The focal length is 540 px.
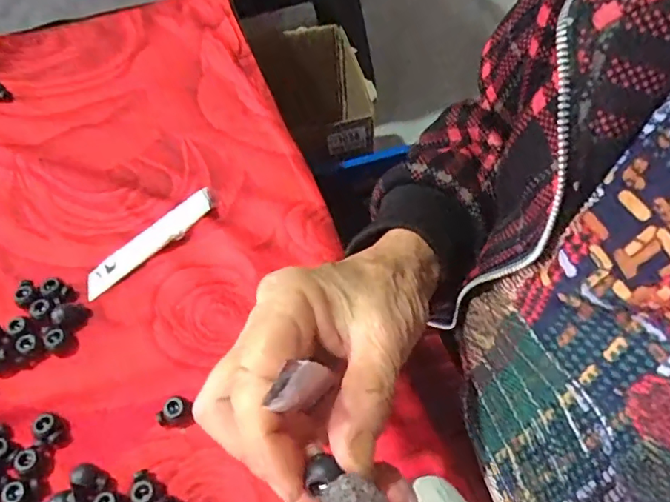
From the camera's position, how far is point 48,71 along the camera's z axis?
0.48 meters

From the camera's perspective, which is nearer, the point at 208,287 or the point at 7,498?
the point at 7,498

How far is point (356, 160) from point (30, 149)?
0.43 meters

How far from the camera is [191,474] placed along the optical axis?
0.30 meters

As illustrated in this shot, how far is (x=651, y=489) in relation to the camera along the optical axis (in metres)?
0.18

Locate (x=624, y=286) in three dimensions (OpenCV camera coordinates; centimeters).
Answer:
(9.6, 1.2, 17.7)

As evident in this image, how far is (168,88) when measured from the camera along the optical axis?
1.548 feet

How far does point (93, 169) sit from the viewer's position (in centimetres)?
41.3

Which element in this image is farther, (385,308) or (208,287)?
(208,287)

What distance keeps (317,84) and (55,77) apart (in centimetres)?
86.7

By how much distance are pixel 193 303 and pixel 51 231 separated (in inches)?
4.95

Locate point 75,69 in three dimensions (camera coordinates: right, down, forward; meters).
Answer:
(-0.232, -0.163, 0.481)

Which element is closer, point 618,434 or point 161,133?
point 618,434

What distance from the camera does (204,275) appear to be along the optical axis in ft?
1.17

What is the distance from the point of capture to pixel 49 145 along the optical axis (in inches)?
16.61

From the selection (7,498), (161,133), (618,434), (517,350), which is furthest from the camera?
(161,133)

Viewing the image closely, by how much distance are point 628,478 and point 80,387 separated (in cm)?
29.1

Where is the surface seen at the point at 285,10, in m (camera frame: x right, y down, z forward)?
(-0.091, -0.445, 0.991)

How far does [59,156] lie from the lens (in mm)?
418

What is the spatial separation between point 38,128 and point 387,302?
359mm

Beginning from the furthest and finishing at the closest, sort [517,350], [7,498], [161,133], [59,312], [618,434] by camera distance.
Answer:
[161,133], [59,312], [7,498], [517,350], [618,434]

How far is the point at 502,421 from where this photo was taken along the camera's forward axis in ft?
0.88

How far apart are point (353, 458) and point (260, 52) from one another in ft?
3.33
